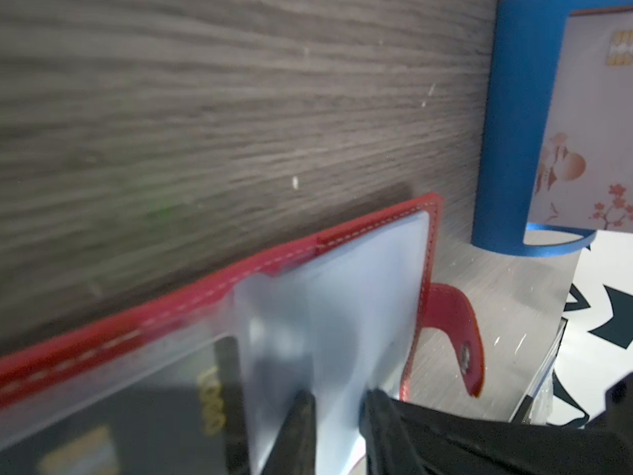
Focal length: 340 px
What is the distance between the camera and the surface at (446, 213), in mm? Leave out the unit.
144
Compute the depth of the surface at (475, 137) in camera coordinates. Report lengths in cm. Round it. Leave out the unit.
14
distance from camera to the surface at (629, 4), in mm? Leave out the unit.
111
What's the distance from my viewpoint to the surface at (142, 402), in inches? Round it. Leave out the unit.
3
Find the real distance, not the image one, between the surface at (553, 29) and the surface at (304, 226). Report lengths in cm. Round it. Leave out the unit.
12
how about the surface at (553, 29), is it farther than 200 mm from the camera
no
